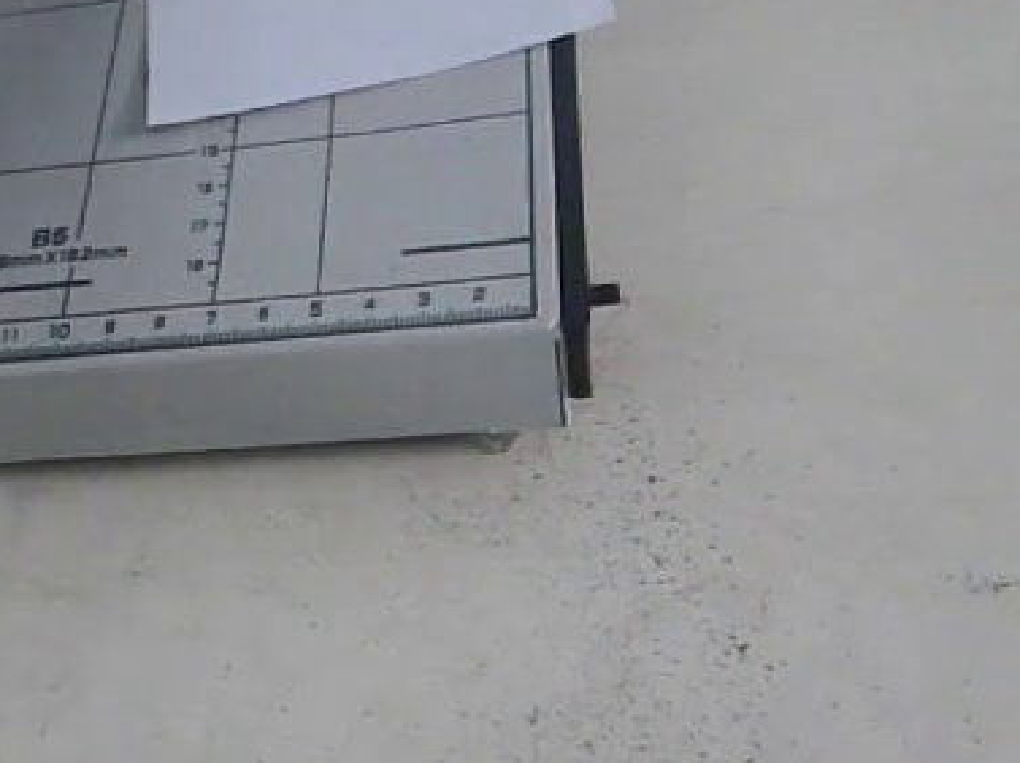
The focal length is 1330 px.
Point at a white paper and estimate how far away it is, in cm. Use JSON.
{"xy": [261, 25], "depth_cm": 28.9}
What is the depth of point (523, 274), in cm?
24.1
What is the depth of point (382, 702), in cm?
24.5
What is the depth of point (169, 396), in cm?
25.8
